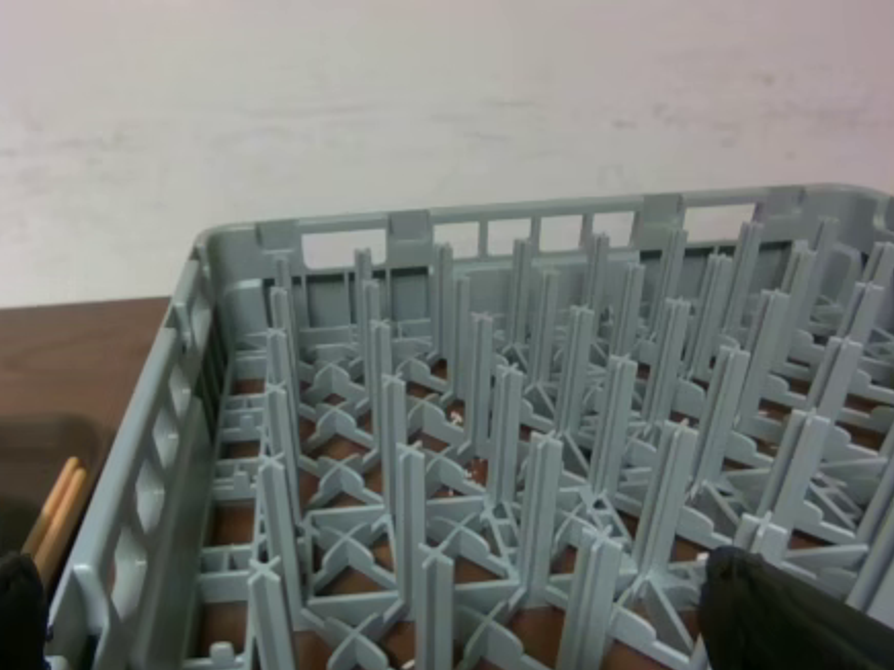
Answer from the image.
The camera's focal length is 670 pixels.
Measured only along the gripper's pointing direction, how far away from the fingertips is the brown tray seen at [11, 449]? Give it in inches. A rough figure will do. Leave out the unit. 11
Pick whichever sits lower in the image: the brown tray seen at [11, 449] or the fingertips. the fingertips
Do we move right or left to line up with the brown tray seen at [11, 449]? left
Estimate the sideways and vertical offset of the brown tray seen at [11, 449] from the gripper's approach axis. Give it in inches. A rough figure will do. 9 left, 6 down
